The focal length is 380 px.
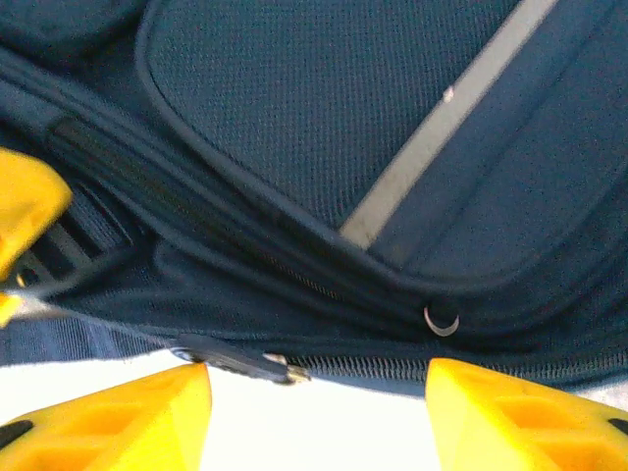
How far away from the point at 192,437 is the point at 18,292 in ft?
0.214

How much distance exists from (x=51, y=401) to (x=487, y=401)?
0.774 feet

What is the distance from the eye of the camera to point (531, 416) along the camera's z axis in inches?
2.83

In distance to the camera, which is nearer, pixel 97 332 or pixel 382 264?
pixel 382 264

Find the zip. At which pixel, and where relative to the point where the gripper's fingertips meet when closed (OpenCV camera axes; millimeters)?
(342, 364), offset (8, 6, 29)

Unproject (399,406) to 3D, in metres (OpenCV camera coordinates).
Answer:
(0.048, 0.097, 0.216)

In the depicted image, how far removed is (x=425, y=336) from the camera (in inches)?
5.36

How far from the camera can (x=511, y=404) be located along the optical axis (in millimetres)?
71

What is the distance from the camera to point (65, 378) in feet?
0.694

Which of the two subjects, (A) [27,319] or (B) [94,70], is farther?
(A) [27,319]

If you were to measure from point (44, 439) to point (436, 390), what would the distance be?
76 mm

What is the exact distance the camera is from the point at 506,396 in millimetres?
71

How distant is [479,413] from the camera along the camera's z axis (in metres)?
0.066

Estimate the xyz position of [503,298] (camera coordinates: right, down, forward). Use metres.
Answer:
(0.067, 0.022, 0.135)

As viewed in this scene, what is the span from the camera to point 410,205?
0.126m

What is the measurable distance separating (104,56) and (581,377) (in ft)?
0.691

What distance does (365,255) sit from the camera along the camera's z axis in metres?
0.125
